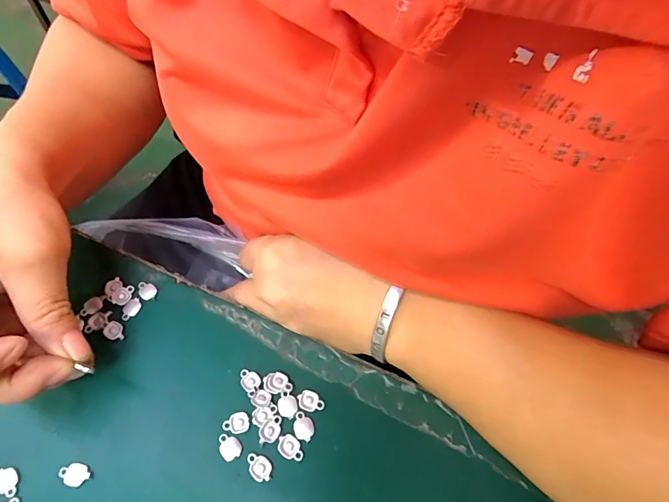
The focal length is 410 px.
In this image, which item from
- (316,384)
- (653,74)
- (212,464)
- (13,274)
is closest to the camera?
(653,74)

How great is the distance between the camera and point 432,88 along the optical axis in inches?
5.66

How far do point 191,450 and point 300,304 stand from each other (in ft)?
0.295

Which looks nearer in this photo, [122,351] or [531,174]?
[531,174]

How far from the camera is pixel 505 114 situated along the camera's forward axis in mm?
137

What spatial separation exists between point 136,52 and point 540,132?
0.278 meters

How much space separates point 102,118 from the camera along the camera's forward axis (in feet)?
0.849

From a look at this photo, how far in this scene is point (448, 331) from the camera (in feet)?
0.625

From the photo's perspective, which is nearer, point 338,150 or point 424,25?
point 424,25

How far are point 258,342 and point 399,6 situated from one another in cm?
17.4

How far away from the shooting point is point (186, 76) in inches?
7.86

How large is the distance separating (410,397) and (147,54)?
28.8cm

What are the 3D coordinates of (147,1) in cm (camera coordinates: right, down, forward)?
(-8.9, -11.8, 18.8)

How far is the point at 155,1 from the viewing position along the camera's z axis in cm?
18.7

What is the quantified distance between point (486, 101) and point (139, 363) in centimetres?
21.0

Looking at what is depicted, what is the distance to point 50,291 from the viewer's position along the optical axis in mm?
182

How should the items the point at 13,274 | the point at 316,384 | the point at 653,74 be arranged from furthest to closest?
the point at 316,384 > the point at 13,274 > the point at 653,74

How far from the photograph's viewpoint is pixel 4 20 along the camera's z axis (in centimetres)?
170.2

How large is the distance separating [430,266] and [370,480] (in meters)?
0.110

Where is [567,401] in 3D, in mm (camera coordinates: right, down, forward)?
(91, 59, 167)

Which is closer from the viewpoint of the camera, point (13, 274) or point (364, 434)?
point (13, 274)

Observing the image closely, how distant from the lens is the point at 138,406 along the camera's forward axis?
208 millimetres

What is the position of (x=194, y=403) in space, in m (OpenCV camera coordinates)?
(-0.074, 0.080, 0.210)
